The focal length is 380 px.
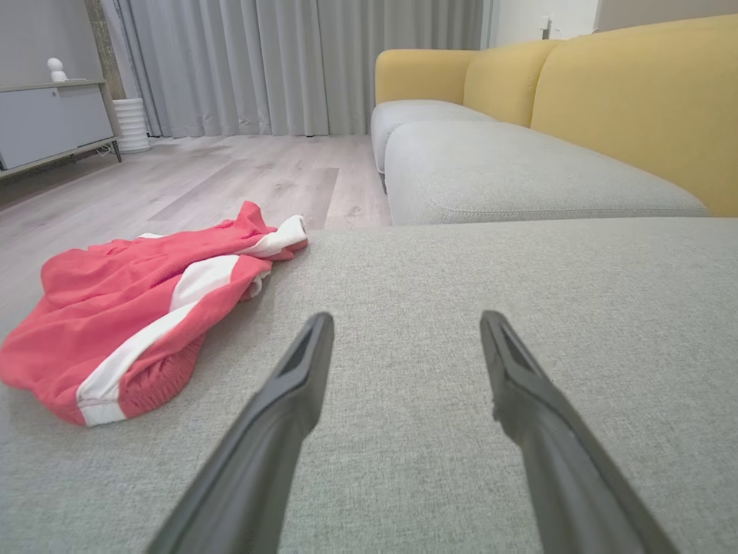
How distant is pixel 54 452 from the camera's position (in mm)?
194

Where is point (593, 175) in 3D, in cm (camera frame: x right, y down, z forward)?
(44.5, -20.2, 71.3)

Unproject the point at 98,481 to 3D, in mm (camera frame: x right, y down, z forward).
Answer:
(-127, 95, 178)

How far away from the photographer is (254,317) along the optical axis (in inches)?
11.05

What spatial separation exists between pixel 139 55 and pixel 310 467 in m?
4.07

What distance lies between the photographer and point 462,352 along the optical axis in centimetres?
23.3

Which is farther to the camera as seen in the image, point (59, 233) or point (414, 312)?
point (59, 233)

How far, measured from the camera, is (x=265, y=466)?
65 mm

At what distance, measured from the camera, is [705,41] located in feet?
2.35

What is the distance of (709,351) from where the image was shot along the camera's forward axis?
21.6 cm

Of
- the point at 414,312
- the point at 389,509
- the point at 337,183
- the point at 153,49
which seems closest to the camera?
the point at 389,509

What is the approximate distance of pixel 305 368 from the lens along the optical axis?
8.2 cm

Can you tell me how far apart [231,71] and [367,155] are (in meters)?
1.61

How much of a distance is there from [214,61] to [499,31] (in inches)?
91.73

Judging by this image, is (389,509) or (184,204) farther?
(184,204)

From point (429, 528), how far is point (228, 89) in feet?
12.84

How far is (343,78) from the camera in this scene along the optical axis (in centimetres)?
339.6

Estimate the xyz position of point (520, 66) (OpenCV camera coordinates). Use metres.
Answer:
(0.678, -0.947, 1.655)

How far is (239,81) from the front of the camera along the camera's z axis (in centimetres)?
339.5

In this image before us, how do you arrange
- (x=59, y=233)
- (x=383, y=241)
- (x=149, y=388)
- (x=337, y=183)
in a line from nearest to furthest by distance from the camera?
1. (x=149, y=388)
2. (x=383, y=241)
3. (x=59, y=233)
4. (x=337, y=183)

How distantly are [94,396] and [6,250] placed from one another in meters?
1.68

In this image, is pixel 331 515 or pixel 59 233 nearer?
pixel 331 515

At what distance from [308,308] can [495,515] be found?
0.18 metres
